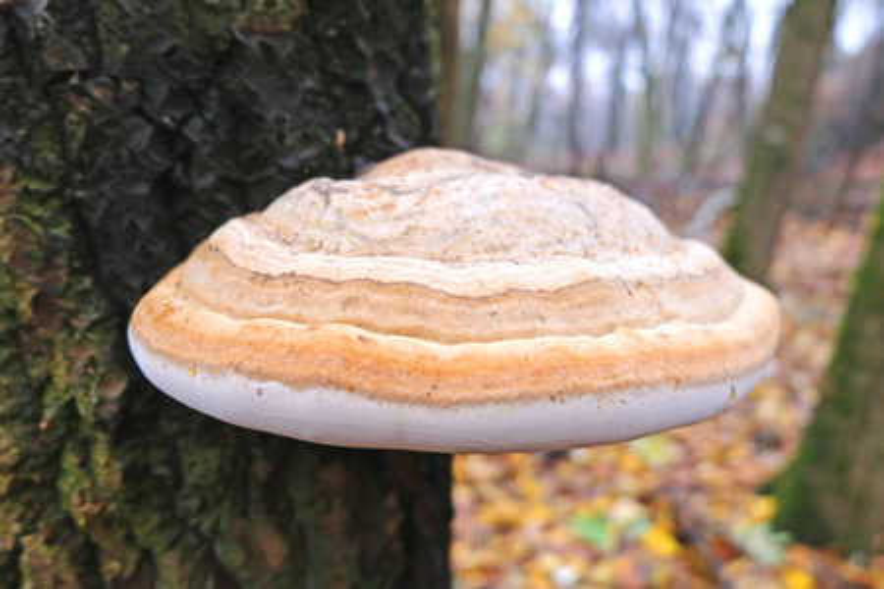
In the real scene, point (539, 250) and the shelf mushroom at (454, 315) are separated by 4 cm, point to point.
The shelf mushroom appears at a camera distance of 25 cm.
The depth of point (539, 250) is 26 cm.
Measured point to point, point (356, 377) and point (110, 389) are 9 cm apart.
